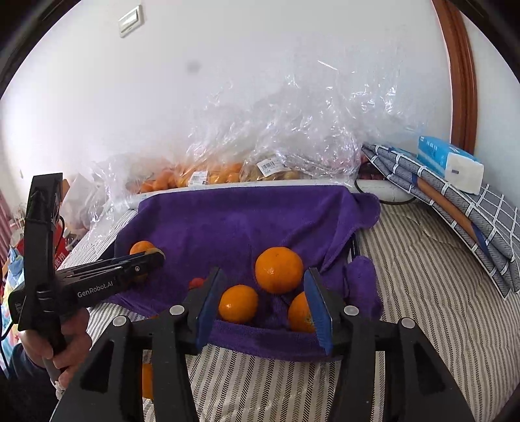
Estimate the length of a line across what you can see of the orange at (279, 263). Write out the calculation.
Actual span ≈ 4.1 cm
Edge pixels: (279, 246), (279, 293)
Span in the image = 293 − 246 = 47 px
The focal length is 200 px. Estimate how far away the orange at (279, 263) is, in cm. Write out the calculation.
Depth = focal length × actual span ÷ span in the image = 200 × 4.1 ÷ 47 = 17.4 cm
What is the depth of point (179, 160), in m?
0.458
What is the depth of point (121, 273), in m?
0.125
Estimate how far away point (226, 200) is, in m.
0.305
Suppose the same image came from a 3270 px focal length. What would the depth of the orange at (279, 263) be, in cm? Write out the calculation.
Depth = focal length × actual span ÷ span in the image = 3270 × 4.1 ÷ 47 = 285.3 cm
